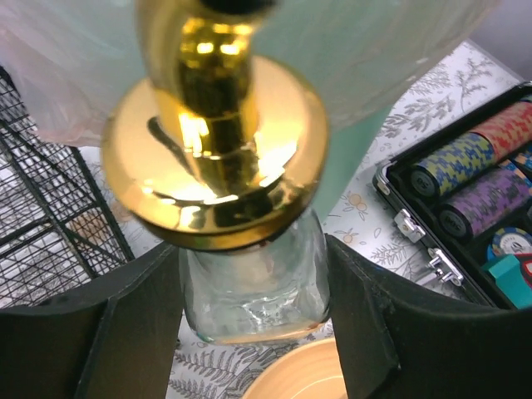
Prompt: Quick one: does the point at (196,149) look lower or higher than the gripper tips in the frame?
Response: higher

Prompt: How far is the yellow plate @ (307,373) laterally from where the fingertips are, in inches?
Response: right 1.6 in

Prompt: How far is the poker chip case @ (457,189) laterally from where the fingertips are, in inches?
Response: right 7.1 in

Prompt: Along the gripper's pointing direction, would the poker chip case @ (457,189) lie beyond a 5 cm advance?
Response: yes

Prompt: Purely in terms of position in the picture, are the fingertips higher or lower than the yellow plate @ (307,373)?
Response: higher

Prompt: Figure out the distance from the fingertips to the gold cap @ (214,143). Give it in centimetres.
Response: 7.7 cm

